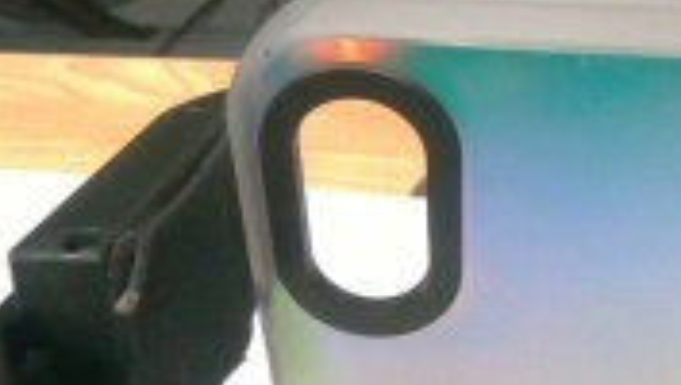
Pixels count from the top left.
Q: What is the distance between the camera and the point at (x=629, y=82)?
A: 65 millimetres
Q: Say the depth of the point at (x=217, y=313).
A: 86 millimetres
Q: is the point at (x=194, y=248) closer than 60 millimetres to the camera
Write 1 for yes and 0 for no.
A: 0
